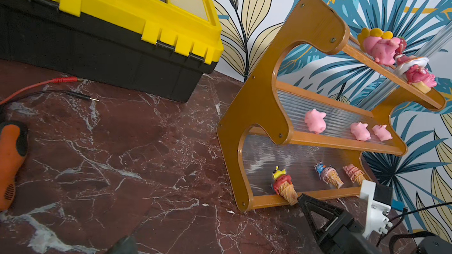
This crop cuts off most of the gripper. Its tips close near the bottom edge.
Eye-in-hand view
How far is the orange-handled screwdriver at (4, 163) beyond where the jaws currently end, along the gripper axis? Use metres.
0.132m
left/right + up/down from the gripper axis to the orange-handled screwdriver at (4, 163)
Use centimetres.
26.3cm to the left / 5.9cm down
